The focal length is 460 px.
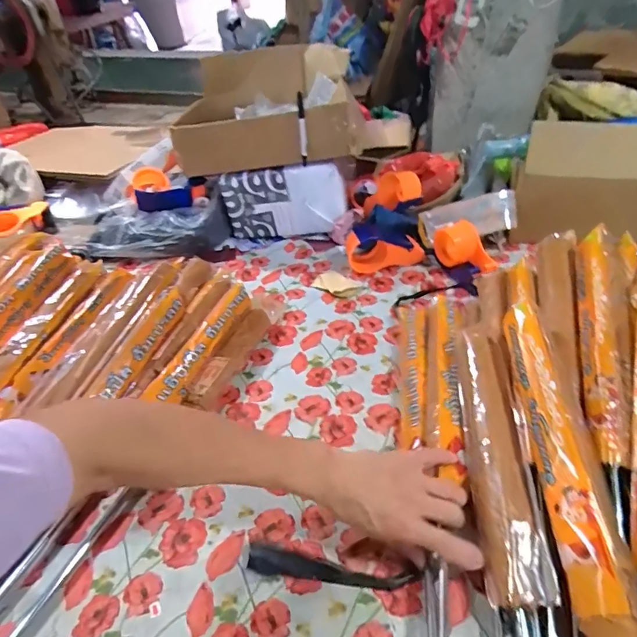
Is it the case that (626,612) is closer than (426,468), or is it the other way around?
(626,612)

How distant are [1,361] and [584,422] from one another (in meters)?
0.742

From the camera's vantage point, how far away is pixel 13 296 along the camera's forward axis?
2.307 ft

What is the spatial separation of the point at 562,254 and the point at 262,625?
22.88 inches

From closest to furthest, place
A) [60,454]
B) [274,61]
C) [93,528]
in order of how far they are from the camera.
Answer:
1. [60,454]
2. [93,528]
3. [274,61]

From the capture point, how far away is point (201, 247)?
936mm

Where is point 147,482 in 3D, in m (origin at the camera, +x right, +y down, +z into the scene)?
(-0.144, 0.138, 0.386)

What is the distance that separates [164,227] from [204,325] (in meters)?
0.386

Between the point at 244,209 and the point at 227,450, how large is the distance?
701 mm

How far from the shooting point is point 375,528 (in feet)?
1.417

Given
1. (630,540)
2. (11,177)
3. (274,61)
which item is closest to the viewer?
(630,540)

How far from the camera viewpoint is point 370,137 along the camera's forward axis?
1030 mm

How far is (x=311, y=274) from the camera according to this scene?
92.0 cm

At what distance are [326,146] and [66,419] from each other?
0.690m

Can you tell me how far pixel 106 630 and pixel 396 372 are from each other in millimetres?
449

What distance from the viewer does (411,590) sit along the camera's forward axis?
0.440 meters

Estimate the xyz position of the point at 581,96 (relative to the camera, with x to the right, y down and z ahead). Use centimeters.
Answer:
(65.2, -55.0, 114.0)

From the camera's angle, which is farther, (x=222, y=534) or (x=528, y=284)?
(x=528, y=284)

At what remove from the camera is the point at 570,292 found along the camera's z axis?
1.948ft

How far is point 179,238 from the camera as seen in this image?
96.1 centimetres

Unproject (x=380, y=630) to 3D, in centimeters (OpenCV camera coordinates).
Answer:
(5.6, 28.4, 41.8)

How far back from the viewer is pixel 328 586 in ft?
1.481

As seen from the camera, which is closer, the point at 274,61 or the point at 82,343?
the point at 82,343
